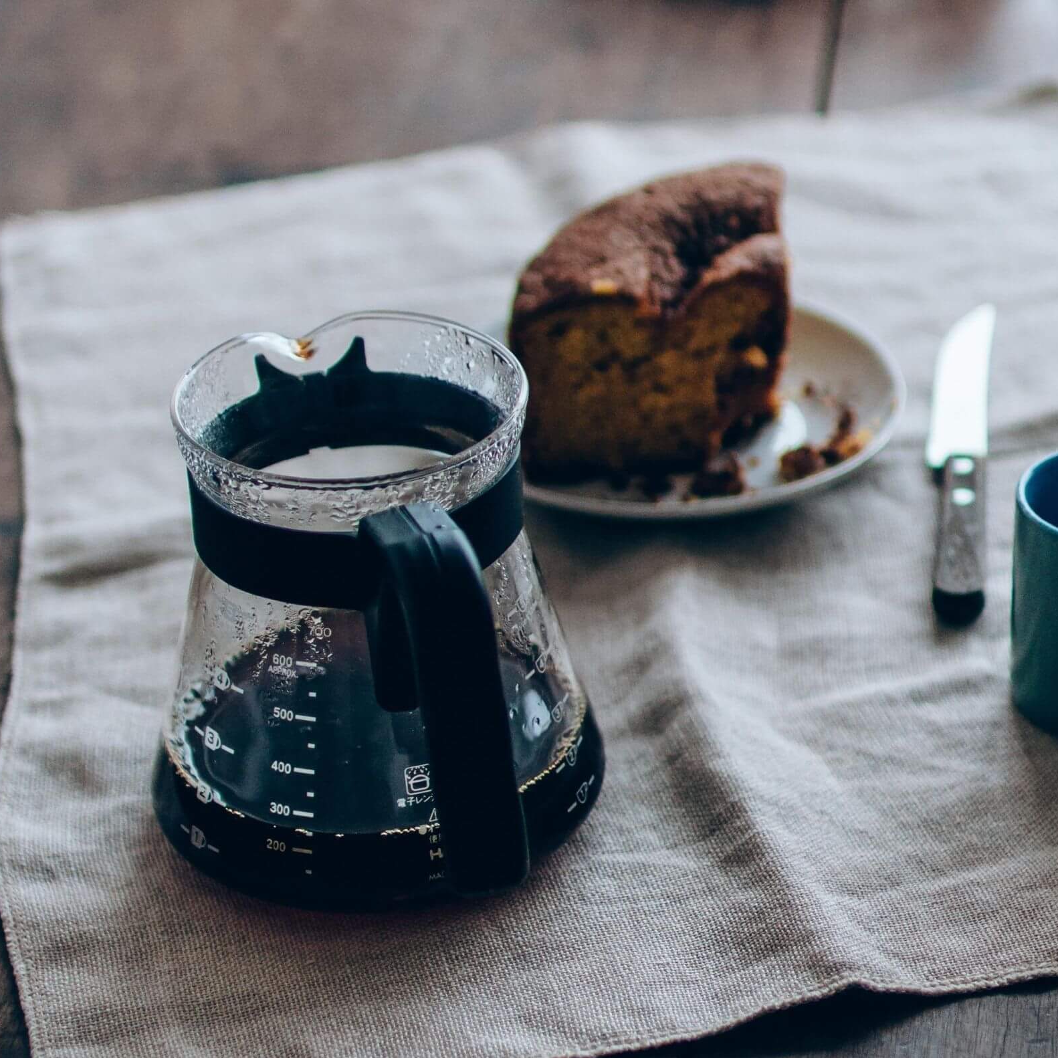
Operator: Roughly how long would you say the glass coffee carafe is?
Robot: 16.7 cm end to end.
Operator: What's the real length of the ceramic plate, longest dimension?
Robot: It's 14.8 cm long.
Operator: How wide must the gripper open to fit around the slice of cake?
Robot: roughly 10.3 cm
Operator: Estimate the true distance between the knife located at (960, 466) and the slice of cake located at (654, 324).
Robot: About 12.1 cm.
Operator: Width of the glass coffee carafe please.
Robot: 10.4 cm, roughly.
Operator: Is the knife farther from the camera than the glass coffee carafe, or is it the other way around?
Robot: The knife is farther.
